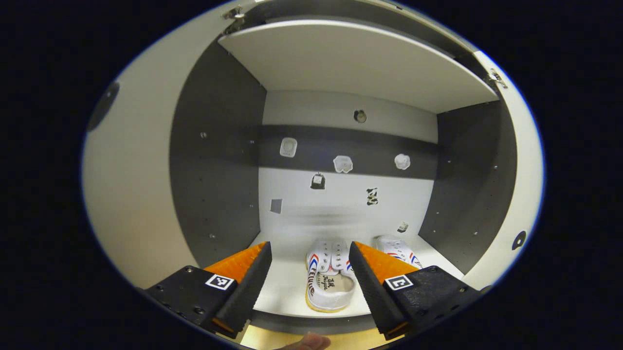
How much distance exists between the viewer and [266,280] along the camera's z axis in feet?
0.712

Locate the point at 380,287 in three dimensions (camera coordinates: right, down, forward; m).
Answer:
(0.042, 0.076, 0.064)

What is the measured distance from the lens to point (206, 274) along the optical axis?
0.063m

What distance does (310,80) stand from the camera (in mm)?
285

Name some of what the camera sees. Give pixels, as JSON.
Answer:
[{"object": "dark knob", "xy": [103, 106]}]

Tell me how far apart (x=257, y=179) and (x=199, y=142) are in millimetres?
235

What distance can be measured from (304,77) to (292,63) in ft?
0.194

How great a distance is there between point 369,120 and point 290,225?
1.232ft

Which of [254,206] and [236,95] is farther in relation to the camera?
[254,206]

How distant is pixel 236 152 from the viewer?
0.826ft

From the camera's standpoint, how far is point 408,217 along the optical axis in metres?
0.384

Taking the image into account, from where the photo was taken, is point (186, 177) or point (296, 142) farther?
point (296, 142)

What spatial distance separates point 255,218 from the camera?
0.374m

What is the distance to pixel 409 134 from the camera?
345 mm

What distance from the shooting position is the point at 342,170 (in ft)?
1.219

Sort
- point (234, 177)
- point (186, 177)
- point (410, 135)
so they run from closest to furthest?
point (186, 177) → point (234, 177) → point (410, 135)

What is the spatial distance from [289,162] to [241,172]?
13.0 cm

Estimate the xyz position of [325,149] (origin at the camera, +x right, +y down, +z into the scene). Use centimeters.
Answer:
(3.4, -7.3, 36.5)
